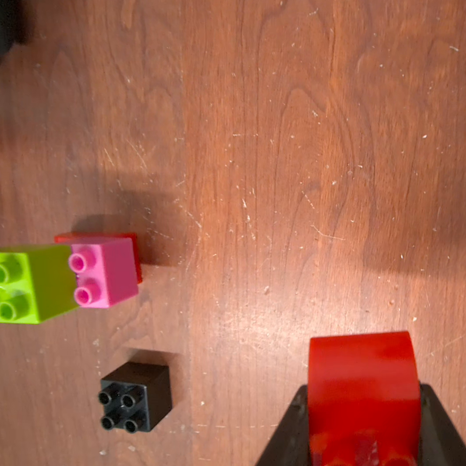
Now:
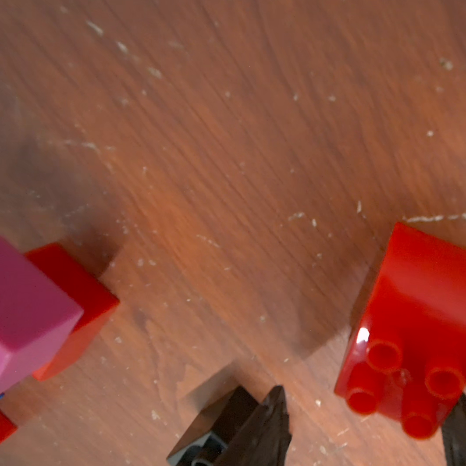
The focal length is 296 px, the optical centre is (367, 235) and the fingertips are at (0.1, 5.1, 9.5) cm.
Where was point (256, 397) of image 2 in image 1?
[170, 377]
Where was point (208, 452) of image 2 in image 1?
[134, 393]
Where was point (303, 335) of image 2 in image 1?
[223, 370]
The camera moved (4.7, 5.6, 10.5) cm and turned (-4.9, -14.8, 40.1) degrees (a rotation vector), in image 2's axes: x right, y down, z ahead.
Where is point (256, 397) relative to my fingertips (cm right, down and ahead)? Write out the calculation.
Match in image 1: (170, 377)
Lens distortion: small, but non-square pixels can throw off triangulation
Estimated depth ≈ 12.0 cm
Right of the camera ≈ -4.5 cm
Down from the camera ≈ 6.2 cm
From the fingertips = (right, down, depth) − fingertips = (-4.5, 6.2, 12.0) − (0.1, 5.1, 9.5) = (-4.6, 1.1, 2.5) cm
Would closing now pinch that exact spot? no
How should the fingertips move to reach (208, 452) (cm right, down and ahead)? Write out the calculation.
Match in image 1: (134, 393)
Lens distortion: small, but non-square pixels can throw off triangulation
Estimated depth ≈ 10.3 cm
Right of the camera ≈ -5.5 cm
Down from the camera ≈ 7.1 cm
From the fingertips = (right, down, depth) − fingertips = (-5.5, 7.1, 10.3) − (0.1, 5.1, 9.5) = (-5.6, 2.0, 0.8) cm
Would closing now pinch that exact spot? no
